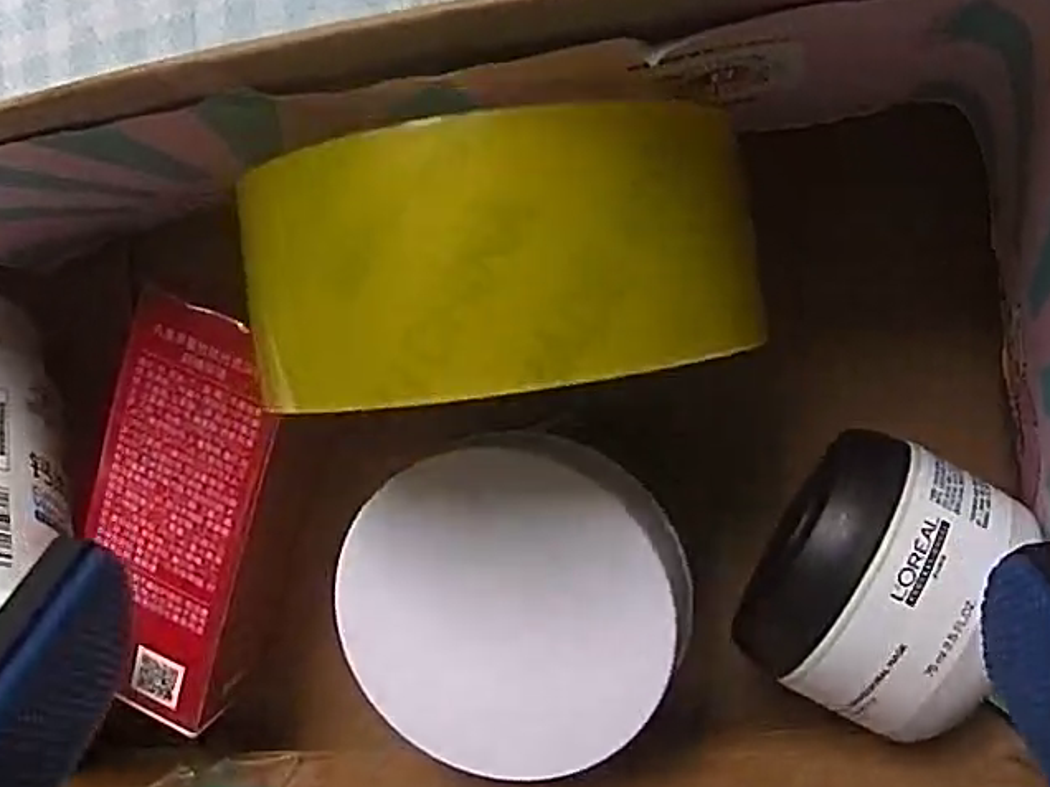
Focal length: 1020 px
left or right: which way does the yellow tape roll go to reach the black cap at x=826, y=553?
Right.

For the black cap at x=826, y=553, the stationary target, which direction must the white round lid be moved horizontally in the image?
Right.

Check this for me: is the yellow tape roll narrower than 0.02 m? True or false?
False.

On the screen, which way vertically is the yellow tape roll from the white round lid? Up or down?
Up.

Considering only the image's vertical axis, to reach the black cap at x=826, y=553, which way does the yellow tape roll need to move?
Down.

